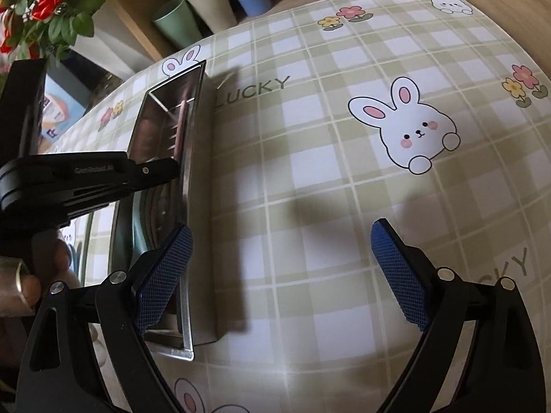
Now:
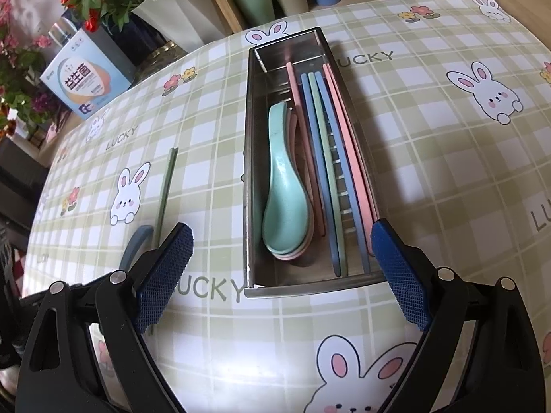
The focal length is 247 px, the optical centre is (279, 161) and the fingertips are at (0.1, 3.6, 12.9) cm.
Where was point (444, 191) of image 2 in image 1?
[289, 274]
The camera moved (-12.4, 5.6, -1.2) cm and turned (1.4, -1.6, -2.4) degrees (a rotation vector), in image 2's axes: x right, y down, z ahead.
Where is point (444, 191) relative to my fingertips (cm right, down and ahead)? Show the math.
In image 1: (289, 274)
Lens distortion: too large to triangulate
Depth by eye ≈ 16.4 cm
Right of the camera ≈ 13.3 cm
Down from the camera ≈ 2.4 cm
From the fingertips = (right, down, depth) - fingertips = (13.3, 2.4, 16.4) - (0.1, 3.6, 12.9) = (13.2, -1.2, 3.5) cm
Between the fingers? no
